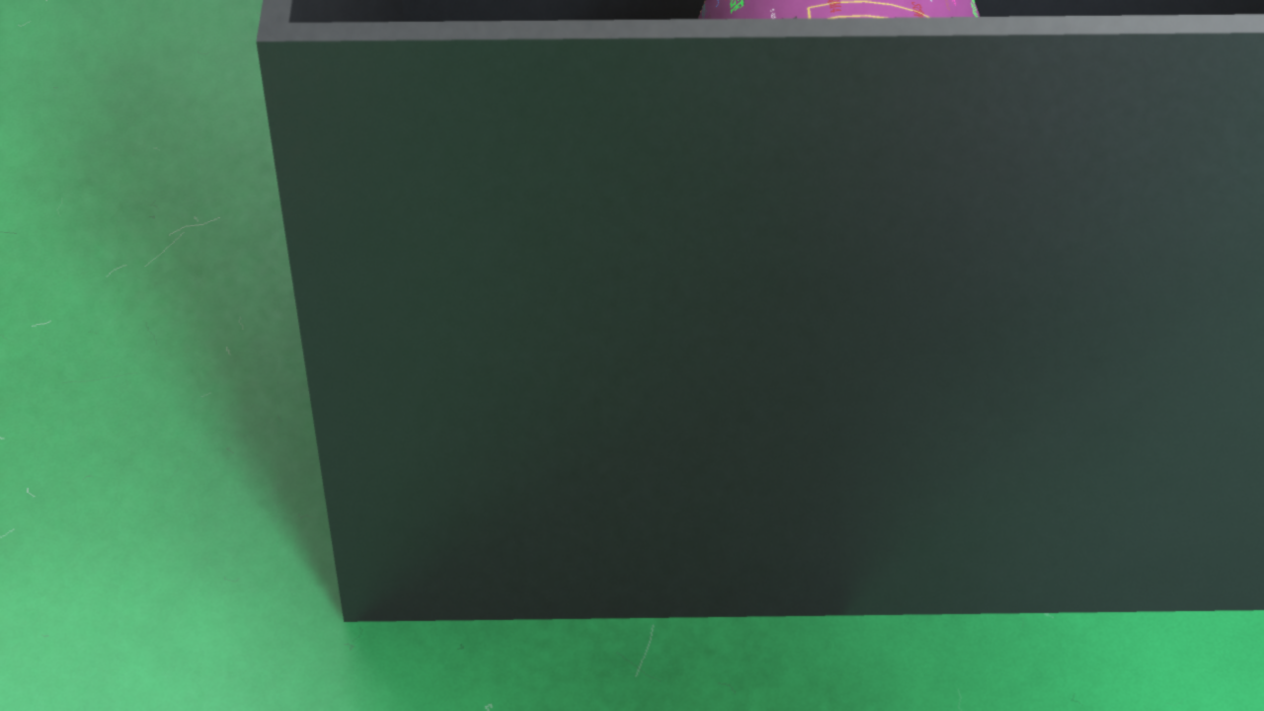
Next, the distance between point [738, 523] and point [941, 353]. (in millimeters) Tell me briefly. From point [738, 523] to point [941, 353] it is 67 millimetres.
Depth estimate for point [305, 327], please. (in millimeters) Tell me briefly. Judging by eye, point [305, 327] is 442 millimetres from the camera.
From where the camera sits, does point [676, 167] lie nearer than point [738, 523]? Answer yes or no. yes
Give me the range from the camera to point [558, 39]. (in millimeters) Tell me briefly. The camera sees point [558, 39] at a depth of 391 millimetres.
